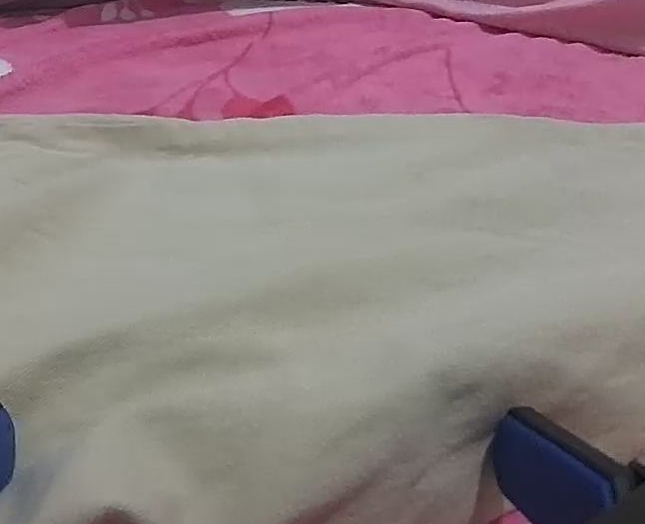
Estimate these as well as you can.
| the spot at (473, 414) distance from viewpoint | 15.1 cm |
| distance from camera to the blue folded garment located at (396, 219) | not in frame |
| estimated depth of the spot at (237, 388) | 14.9 cm |
